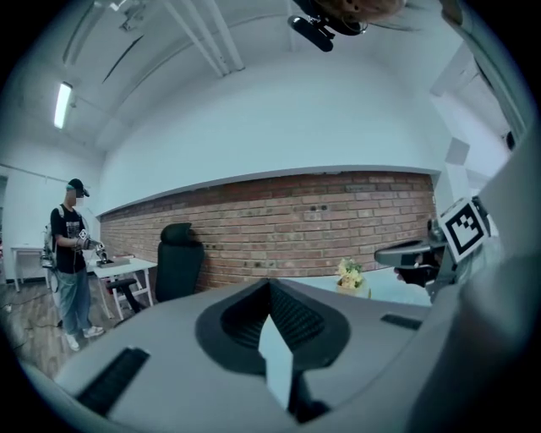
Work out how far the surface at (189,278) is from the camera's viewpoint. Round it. Around 29 inches
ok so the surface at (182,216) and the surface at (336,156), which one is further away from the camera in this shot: The surface at (182,216)
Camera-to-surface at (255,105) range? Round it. Around 32 inches
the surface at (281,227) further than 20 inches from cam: Yes
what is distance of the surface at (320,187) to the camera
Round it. Around 31 inches
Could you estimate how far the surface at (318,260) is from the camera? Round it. Around 30 inches
